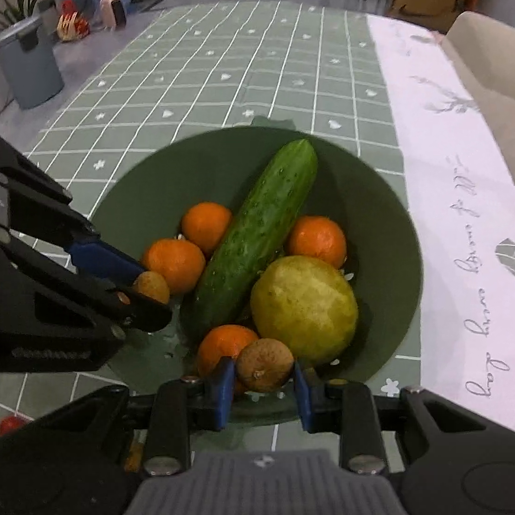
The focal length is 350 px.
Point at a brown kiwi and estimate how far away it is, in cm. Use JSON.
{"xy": [266, 360], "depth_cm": 13.8}
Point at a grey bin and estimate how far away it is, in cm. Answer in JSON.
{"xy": [24, 50], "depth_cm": 90.3}
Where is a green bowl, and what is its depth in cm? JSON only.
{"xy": [217, 166], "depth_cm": 24.5}
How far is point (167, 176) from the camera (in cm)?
23.1
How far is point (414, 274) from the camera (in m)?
0.176
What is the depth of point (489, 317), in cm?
24.5
